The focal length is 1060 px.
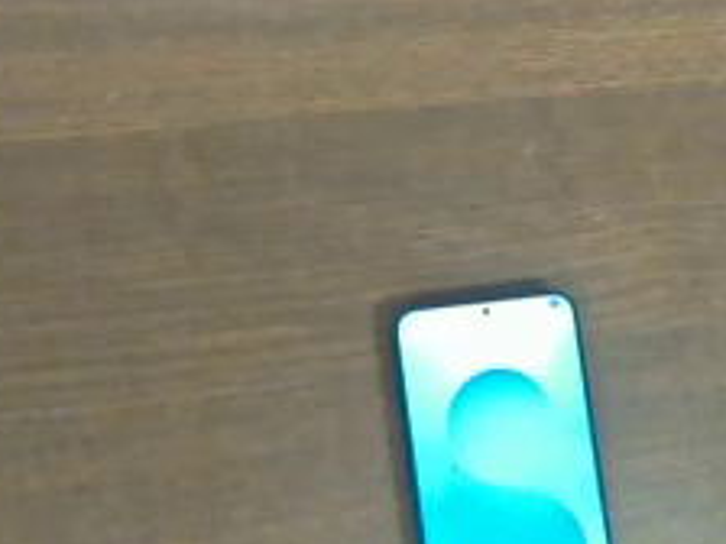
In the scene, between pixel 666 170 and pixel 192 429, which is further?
pixel 666 170

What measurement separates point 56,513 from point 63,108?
15.1 centimetres

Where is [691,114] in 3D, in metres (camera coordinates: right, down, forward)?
(0.147, -0.070, 0.455)

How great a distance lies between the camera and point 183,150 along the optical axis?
16.73 inches

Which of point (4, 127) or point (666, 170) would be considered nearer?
point (4, 127)

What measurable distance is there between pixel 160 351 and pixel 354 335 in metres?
0.07

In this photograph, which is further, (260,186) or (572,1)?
(572,1)

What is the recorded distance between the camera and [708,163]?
45.1 cm

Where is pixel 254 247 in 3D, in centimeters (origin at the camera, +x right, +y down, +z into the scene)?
(-4.1, -1.0, 42.2)

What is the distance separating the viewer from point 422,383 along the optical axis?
0.41 meters

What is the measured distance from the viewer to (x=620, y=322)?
1.424ft

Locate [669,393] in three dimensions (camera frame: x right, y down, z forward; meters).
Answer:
(0.129, 0.051, 0.431)

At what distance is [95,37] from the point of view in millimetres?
428

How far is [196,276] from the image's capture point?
1.368 ft

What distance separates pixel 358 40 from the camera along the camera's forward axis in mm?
441

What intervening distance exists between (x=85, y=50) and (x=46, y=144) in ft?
0.13

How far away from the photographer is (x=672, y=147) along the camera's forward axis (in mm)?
451

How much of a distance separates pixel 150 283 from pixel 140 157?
49 millimetres

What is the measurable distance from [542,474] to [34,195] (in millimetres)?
220

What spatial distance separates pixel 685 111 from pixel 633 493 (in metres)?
0.17

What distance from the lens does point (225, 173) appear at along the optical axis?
42.5cm
